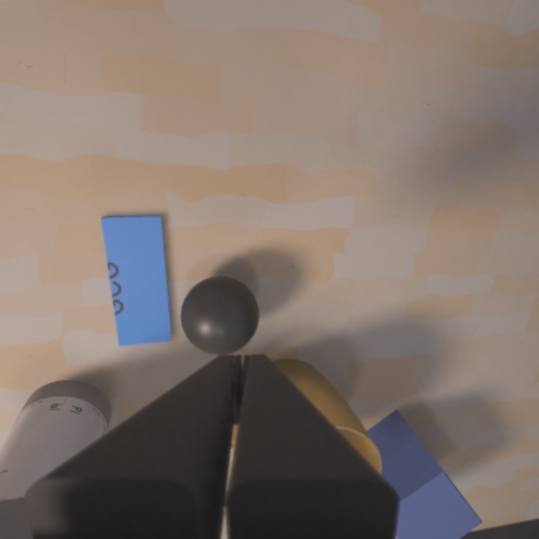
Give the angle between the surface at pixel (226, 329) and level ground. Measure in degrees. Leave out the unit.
7
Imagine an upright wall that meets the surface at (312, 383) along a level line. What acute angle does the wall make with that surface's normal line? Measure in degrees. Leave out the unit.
84
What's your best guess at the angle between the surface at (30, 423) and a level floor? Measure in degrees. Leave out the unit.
90
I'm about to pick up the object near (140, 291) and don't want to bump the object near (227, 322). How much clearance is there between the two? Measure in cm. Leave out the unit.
1.2
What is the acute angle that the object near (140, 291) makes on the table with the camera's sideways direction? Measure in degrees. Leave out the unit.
89
